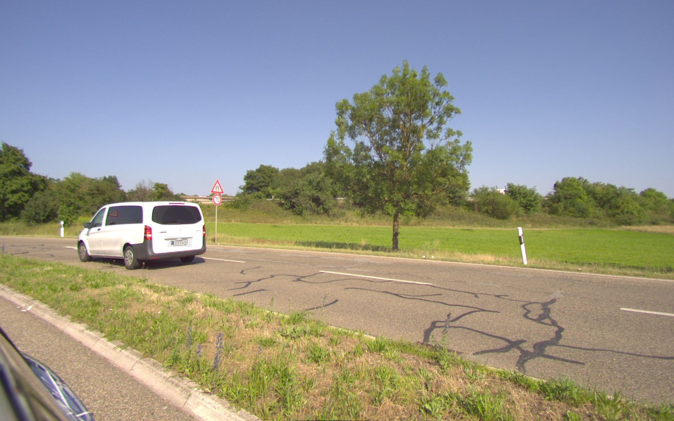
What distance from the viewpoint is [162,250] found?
8.64 metres

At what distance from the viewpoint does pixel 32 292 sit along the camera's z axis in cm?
614

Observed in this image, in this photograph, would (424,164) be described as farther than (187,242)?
Yes

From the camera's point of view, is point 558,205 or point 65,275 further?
point 558,205

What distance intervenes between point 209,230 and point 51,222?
35361mm

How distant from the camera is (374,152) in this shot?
1437 centimetres

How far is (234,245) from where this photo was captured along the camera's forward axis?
56.0ft

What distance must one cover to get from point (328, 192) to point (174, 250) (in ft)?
174

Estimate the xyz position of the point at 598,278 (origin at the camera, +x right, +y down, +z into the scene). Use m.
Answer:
(5.73, 1.45, 7.53)

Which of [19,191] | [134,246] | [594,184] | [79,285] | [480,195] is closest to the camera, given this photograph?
[79,285]

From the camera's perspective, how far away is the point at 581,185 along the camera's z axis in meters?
70.0

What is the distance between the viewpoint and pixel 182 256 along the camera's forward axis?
886 centimetres

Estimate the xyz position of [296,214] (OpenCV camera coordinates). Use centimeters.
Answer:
(-602, 93, 5914)

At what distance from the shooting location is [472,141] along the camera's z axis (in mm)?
12893

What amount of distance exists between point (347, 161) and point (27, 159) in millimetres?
40201

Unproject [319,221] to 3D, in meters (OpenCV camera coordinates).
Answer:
(-1.93, 1.88, 55.79)

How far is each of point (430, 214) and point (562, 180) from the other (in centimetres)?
7198

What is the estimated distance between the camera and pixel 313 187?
202ft

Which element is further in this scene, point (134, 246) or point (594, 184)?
point (594, 184)

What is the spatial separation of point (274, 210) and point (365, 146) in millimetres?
48785

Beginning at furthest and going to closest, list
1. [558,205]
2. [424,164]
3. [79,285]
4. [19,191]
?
[558,205] > [19,191] > [424,164] > [79,285]

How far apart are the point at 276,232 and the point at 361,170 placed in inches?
822

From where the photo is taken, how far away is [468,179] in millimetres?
12171
